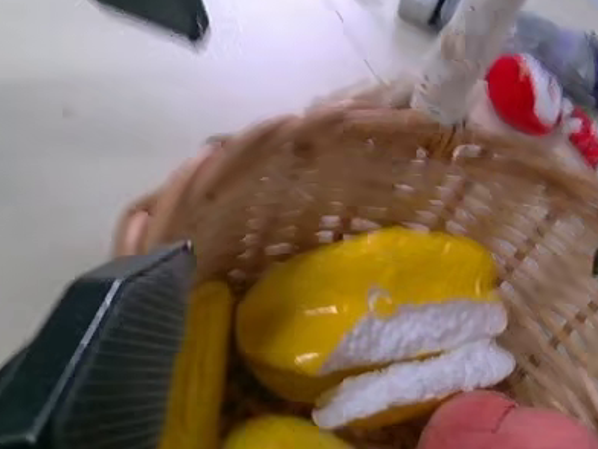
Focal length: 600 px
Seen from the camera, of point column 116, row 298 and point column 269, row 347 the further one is point column 269, row 347.
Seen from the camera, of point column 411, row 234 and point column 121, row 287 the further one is point column 411, row 234.
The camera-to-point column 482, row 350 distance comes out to 0.215 m.
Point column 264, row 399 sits 0.210 m from the camera.
